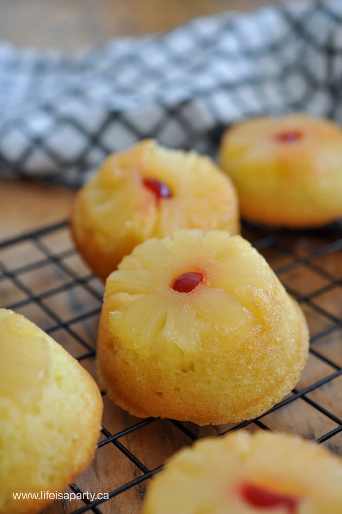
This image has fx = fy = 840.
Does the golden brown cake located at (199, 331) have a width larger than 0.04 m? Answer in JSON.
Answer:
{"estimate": true}
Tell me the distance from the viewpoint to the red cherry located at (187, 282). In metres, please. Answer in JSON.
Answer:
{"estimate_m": 0.340}
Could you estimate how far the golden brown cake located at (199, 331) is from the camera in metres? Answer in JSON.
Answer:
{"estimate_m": 0.330}
